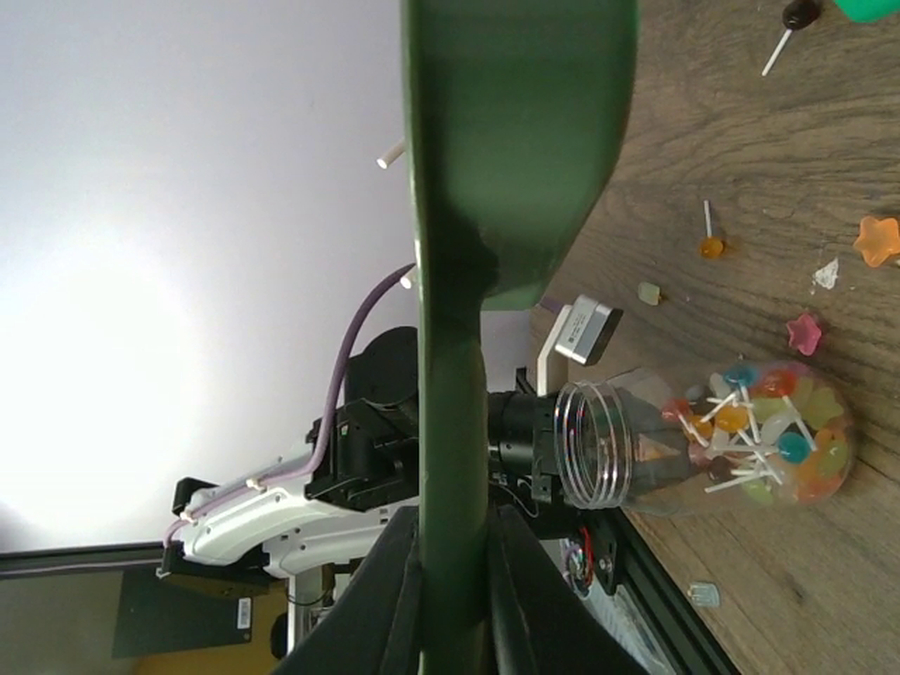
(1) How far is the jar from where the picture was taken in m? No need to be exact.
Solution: ~0.26 m
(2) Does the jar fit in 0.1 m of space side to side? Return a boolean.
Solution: true
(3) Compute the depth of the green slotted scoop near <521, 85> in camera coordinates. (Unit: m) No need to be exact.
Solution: ~0.07 m
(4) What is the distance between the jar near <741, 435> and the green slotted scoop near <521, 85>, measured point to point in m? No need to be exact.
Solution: ~0.24 m
